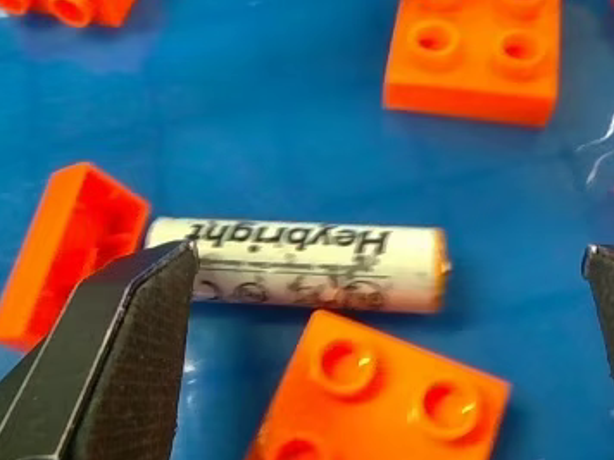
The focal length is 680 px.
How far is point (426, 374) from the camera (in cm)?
9.9
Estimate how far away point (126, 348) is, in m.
0.069
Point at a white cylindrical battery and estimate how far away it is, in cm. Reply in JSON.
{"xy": [299, 262], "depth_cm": 10.9}
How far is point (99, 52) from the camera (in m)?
0.154
